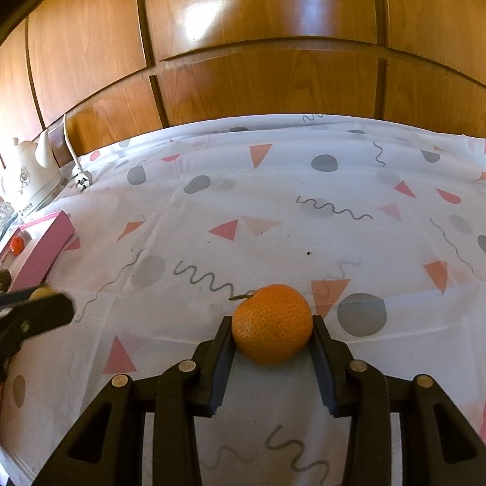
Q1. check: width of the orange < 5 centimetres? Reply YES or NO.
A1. YES

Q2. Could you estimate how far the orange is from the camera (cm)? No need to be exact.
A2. 9 centimetres

